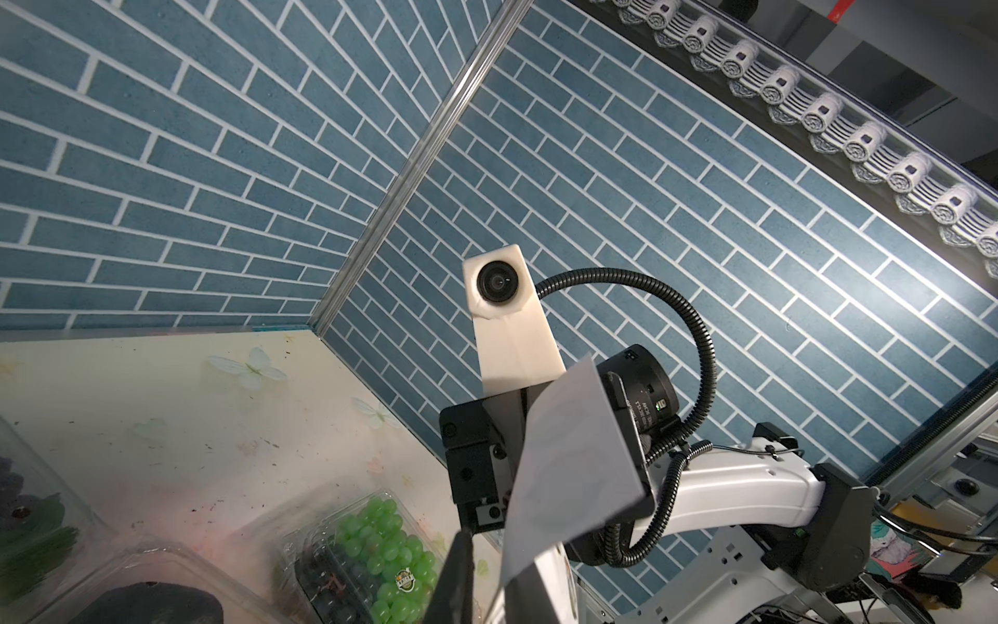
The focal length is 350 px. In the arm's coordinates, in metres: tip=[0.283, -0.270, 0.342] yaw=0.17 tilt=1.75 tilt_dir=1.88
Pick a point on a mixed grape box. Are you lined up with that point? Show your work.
Mixed grape box: at (372, 546)
Where the gripper would land if lowered straight down: below the image
Offset right in the image ≈ -0.025 m
Offset up in the image ≈ -0.009 m (as if seen from straight overhead; perspective puts the point's pixel above the landing spot)
Image right, in the arm's axes = (cos(yaw), sin(yaw)) = (cos(0.17), sin(0.17)) = (0.986, 0.169)
Image up, in the arm's axes = (-sin(yaw), cos(yaw)) = (-0.169, 0.986)
Move = offset right × image right + offset up × image up = -0.025 × (0.986, 0.169) + (-0.009) × (-0.169, 0.986) = (-0.023, -0.013) m
New position = tip + move = (0.283, -0.270) + (-0.023, -0.013) = (0.260, -0.283) m
Length of the move = √((-0.023)² + (-0.013)²) = 0.026 m
Lined up (within 0.02 m)? 0.026 ≥ 0.02, so no
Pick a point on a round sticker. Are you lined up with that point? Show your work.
Round sticker: at (401, 580)
Where the gripper would land if lowered straight down: below the image
Offset right in the image ≈ 0.075 m
Offset up in the image ≈ 0.208 m
Image right, in the arm's axes = (cos(yaw), sin(yaw)) = (cos(0.17), sin(0.17)) = (0.986, 0.169)
Image up, in the arm's axes = (-sin(yaw), cos(yaw)) = (-0.169, 0.986)
Move = offset right × image right + offset up × image up = 0.075 × (0.986, 0.169) + 0.208 × (-0.169, 0.986) = (0.039, 0.218) m
New position = tip + move = (0.283, -0.270) + (0.039, 0.218) = (0.322, -0.052) m
Length of the move = √(0.039² + 0.218²) = 0.221 m
Lined up (within 0.02 m)? 0.221 ≥ 0.02, so no
